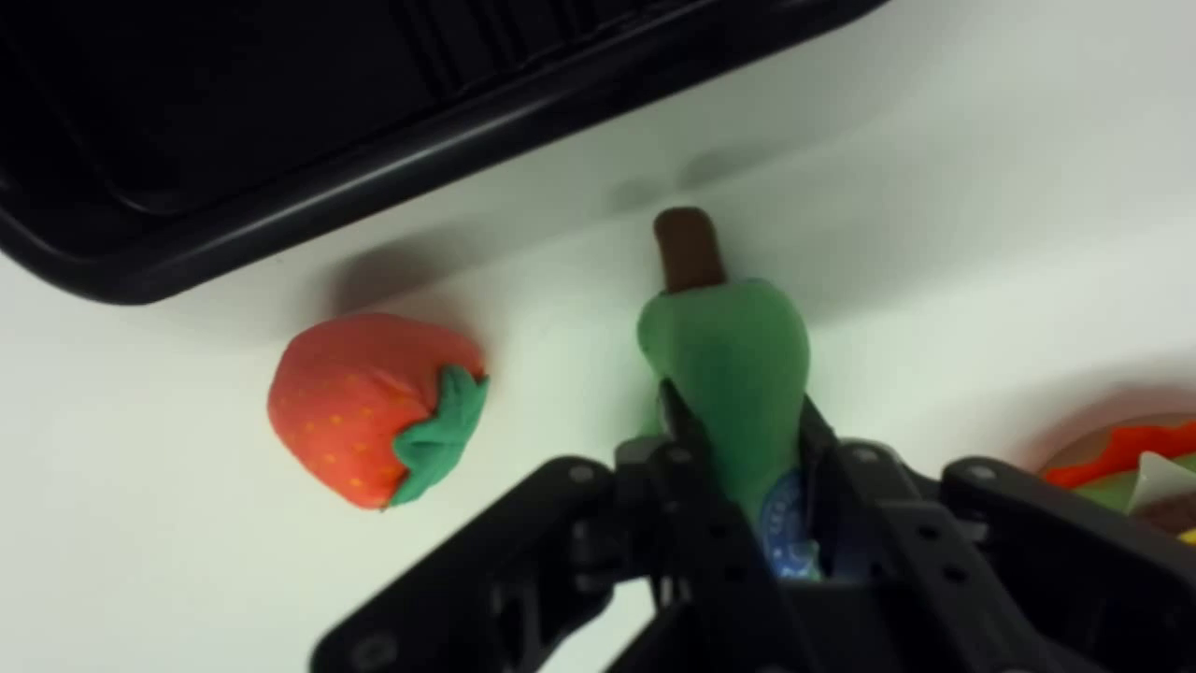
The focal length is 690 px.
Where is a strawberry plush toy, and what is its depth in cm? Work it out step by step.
Position in the image: (379, 377)
Edges: (282, 357), (462, 447)
Size in pixels = sqrt((462 - 282)**2 + (447 - 357)**2) = 201 px
True size ~ 4.9 cm
Depth = focal length * true size / size in pixels = 690 * 4.9 / 201 = 16.8 cm
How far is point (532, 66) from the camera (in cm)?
13.8
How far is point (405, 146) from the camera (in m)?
0.14
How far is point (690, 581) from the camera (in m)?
0.09
